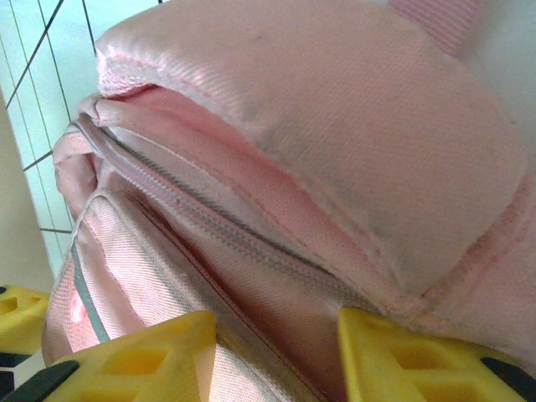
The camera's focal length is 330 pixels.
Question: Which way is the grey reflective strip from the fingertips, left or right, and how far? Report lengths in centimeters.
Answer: Close to 9.2 cm to the left.

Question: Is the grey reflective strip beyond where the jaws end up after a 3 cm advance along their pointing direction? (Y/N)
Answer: Y.

